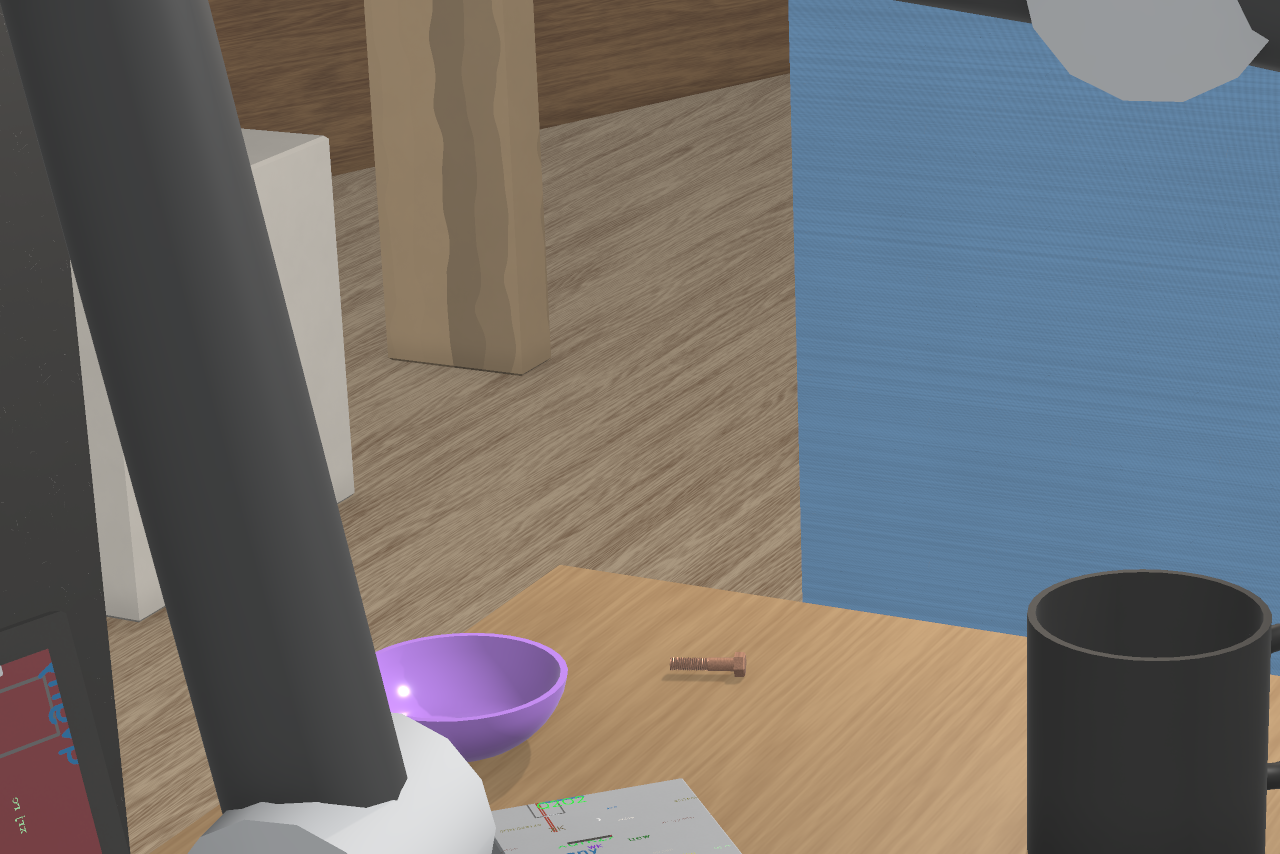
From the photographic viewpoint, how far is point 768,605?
140.0 centimetres

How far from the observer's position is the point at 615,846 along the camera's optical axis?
1.112 meters

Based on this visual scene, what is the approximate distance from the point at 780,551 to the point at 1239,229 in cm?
174.1

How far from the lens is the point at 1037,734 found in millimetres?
1126

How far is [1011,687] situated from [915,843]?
0.152 meters

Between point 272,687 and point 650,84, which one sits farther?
point 650,84

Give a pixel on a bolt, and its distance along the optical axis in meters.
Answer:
(712, 664), 1.323 meters

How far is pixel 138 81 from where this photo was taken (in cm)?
86.9

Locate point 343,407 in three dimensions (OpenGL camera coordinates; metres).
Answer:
(-0.333, 0.022, -3.455)

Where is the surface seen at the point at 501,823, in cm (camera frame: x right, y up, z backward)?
(-5.1, -14.6, -113.4)

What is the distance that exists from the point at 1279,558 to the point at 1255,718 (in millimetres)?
513

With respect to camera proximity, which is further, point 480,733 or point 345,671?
point 480,733

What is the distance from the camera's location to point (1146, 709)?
3.575 ft

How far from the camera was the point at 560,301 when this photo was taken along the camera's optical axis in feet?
13.810

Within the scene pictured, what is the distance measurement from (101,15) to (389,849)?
261 millimetres

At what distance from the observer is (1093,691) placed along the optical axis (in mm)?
1095

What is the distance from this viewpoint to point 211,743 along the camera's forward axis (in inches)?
36.73

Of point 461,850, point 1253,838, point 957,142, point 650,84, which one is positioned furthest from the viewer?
point 650,84
